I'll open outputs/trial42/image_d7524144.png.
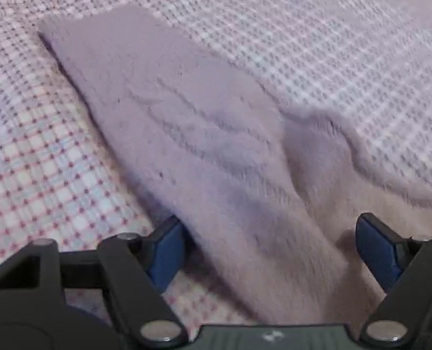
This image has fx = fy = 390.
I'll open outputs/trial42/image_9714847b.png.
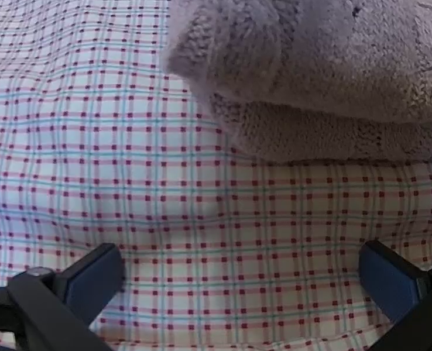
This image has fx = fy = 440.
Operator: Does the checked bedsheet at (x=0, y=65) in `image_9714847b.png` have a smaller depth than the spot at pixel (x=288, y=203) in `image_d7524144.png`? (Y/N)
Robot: N
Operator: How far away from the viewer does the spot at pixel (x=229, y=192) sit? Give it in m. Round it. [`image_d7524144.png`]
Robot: 0.15 metres
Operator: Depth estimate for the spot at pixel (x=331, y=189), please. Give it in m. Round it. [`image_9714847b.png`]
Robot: 0.16 metres
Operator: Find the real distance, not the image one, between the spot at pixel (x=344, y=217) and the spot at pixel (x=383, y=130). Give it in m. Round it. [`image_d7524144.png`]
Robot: 0.07 metres
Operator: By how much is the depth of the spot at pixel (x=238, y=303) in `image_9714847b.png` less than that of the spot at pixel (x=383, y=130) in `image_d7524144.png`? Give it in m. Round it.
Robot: 0.05 metres
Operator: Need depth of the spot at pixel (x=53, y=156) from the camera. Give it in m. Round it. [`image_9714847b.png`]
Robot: 0.17 metres
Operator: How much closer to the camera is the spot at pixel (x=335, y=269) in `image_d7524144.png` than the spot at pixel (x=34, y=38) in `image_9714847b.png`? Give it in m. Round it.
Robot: 0.08 metres
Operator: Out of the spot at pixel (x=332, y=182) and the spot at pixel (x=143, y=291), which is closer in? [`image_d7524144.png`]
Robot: the spot at pixel (x=143, y=291)
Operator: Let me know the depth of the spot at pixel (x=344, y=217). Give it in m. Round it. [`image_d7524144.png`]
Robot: 0.16 metres
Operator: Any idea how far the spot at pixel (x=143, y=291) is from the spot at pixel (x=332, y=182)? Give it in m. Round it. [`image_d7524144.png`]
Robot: 0.11 metres
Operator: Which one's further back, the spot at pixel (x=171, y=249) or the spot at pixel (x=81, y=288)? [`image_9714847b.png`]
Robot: the spot at pixel (x=171, y=249)
